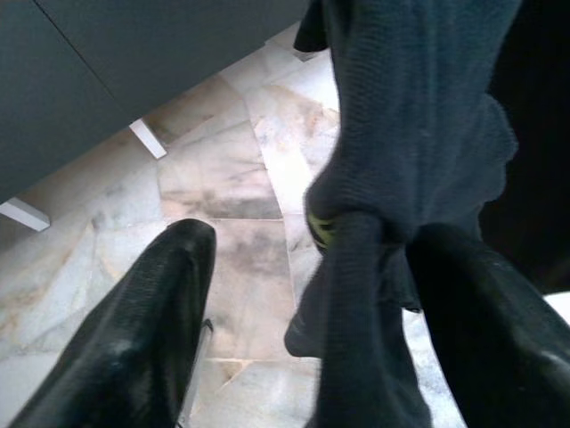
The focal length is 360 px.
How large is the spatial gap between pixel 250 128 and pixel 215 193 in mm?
216

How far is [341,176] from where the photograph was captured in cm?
6.7

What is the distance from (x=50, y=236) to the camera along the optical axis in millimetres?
1003

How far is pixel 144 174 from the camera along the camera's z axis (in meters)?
1.02

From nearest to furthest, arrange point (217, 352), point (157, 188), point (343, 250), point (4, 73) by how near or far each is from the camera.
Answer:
1. point (343, 250)
2. point (4, 73)
3. point (217, 352)
4. point (157, 188)

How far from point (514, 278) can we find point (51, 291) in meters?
1.10

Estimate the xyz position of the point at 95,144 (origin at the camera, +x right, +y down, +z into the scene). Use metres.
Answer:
(-0.442, -0.155, 0.823)

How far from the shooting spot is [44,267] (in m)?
0.96

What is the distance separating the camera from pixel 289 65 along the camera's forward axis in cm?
108.8

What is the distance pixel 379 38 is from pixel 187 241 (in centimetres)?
5.6

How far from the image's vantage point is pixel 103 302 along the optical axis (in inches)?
2.47

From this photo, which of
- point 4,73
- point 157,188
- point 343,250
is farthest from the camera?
point 157,188

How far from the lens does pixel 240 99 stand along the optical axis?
1.07 meters

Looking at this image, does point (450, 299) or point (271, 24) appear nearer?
point (450, 299)

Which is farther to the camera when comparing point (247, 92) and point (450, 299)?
point (247, 92)

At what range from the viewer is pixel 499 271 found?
0.07 m

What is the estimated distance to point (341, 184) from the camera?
0.220 feet

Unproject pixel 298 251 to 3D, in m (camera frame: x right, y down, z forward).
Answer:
(0.026, 0.094, 0.843)

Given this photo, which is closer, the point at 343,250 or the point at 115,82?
the point at 343,250

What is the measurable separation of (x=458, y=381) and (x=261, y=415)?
0.74 meters

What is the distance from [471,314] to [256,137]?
967 mm

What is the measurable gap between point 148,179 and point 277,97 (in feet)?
1.44

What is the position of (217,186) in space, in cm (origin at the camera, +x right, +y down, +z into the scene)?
(-18.6, -6.6, 95.9)
